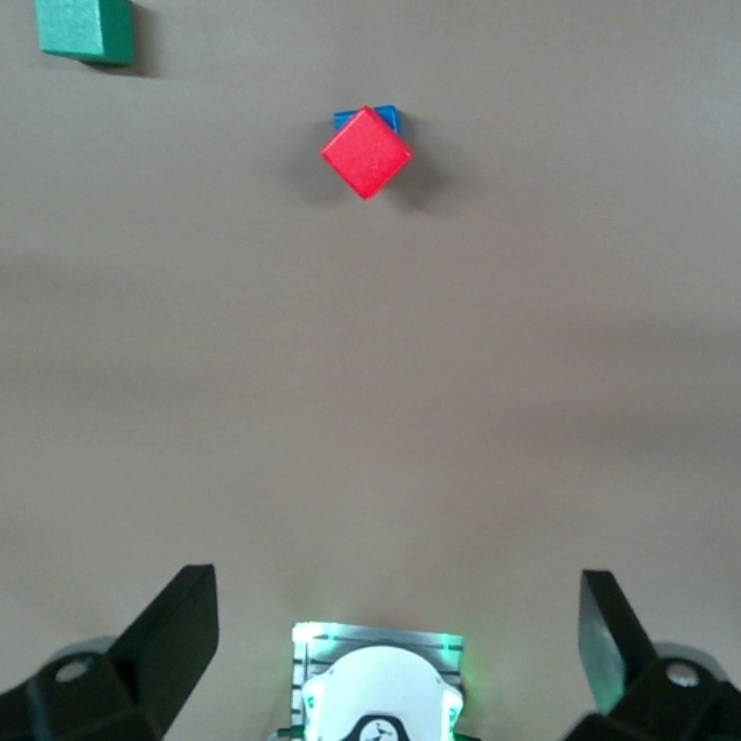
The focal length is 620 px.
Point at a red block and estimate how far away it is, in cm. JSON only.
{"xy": [365, 154], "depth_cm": 45.5}
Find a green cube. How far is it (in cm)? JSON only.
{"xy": [84, 23], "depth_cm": 46.0}
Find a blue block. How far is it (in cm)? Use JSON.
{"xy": [386, 114], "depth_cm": 48.7}
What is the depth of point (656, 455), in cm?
63.5
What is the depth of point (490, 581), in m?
0.685
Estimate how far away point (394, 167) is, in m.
0.459
